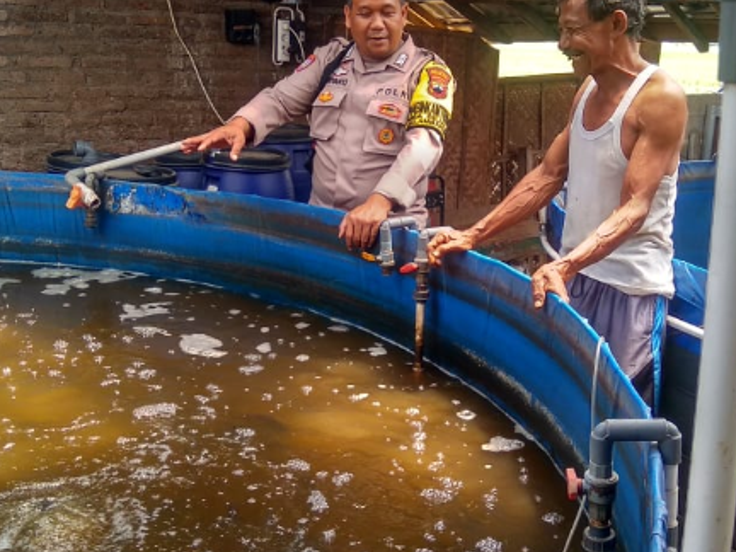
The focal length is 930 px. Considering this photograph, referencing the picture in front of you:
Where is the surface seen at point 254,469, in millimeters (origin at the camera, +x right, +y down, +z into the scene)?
(-356, 608, 2914)

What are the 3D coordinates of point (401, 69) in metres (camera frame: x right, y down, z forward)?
(0.14, -0.91, 4.12)

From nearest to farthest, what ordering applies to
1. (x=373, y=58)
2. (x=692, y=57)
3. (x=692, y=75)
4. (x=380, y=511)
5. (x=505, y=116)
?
(x=380, y=511), (x=373, y=58), (x=505, y=116), (x=692, y=75), (x=692, y=57)

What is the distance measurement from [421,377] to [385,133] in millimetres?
1141

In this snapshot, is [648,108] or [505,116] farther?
[505,116]

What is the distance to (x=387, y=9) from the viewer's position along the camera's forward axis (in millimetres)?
3969

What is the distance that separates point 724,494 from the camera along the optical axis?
123 centimetres

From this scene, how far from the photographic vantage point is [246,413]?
10.9 feet

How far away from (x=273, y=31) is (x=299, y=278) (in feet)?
12.4

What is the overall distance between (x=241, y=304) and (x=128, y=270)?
900 millimetres

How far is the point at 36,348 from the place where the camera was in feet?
12.7

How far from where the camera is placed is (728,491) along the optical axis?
48.2 inches

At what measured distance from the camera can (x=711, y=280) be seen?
1209 mm

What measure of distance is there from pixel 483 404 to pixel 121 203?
2.55 metres

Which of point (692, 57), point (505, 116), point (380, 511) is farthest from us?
point (692, 57)

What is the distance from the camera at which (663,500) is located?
189cm

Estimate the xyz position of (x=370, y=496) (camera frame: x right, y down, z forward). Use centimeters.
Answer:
(1, 65, 276)

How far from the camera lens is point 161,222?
4.98 meters

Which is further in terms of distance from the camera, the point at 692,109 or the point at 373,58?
the point at 692,109

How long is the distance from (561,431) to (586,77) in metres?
1.17

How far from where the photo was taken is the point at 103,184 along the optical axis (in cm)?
507

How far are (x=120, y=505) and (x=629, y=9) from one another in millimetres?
2097

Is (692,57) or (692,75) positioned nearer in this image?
(692,75)
